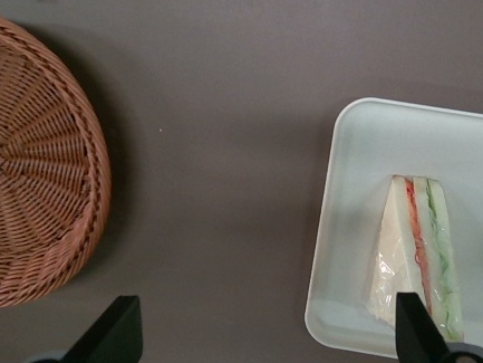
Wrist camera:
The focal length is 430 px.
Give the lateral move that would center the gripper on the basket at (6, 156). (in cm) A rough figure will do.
28cm left
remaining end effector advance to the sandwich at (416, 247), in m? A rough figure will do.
~0.20m
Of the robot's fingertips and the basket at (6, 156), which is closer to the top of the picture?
the basket at (6, 156)
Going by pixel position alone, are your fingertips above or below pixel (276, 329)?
above
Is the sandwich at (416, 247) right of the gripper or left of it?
right
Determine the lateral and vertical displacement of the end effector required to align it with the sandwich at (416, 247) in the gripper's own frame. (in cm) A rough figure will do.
12cm right / 7cm down
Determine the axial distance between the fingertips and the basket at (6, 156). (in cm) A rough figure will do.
~28cm
